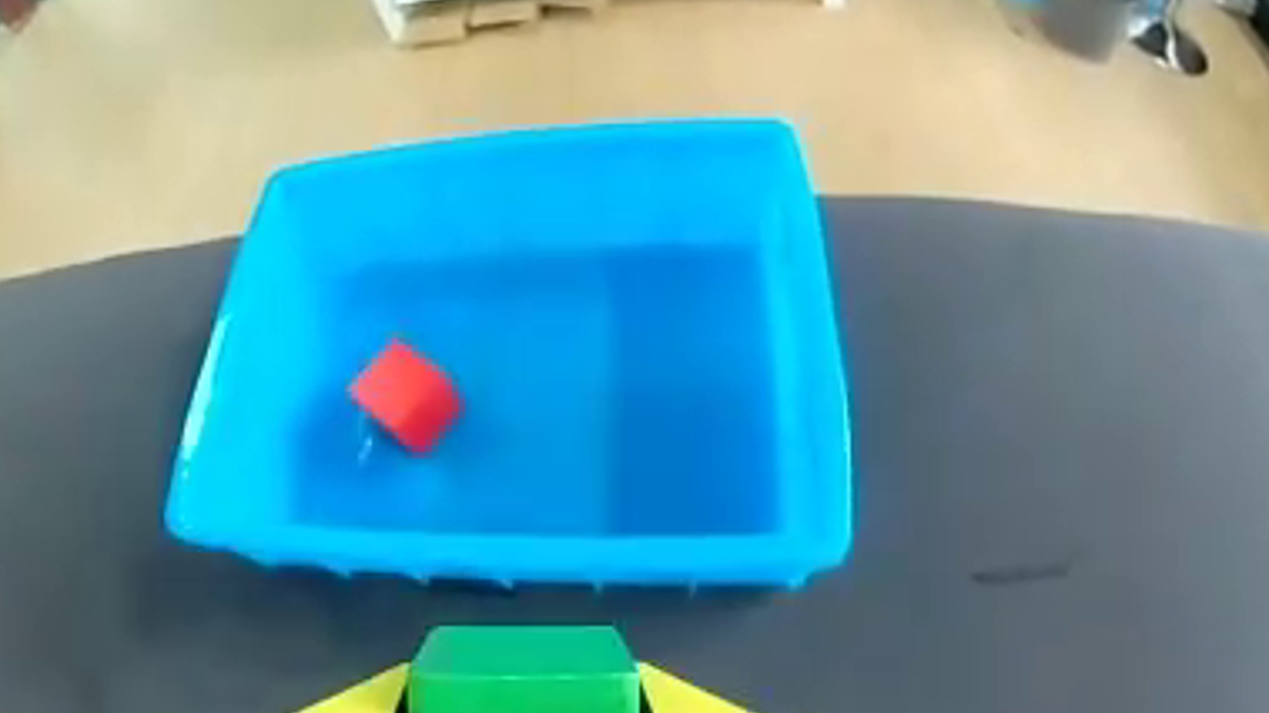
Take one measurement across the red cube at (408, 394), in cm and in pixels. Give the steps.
True size ≈ 4.1 cm
Edges: (373, 359), (444, 430)
Apparent size = √((444 - 373)² + (430 - 359)²) = 100 px
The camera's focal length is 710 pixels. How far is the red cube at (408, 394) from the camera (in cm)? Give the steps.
Depth = focal length · true size / apparent size = 710 · 4.1 / 100 = 29.1 cm
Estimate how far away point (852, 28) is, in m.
1.34
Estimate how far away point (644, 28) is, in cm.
144.3
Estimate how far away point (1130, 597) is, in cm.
20.8
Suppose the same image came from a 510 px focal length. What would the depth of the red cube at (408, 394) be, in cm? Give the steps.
Depth = focal length · true size / apparent size = 510 · 4.1 / 100 = 20.9 cm
